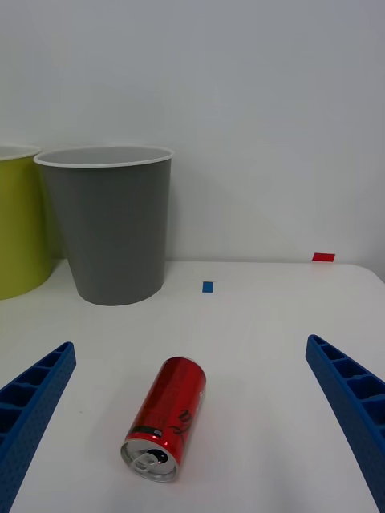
Q1. I'm about to grab the can at (168, 416). How wide is it? Use cm.
A1. 5 centimeters

